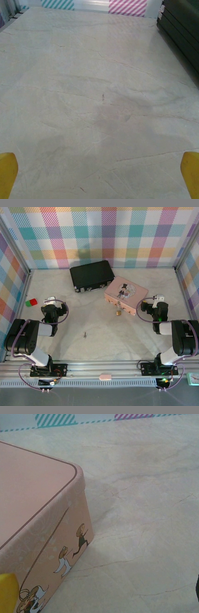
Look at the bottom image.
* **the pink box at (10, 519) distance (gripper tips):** 7 centimetres
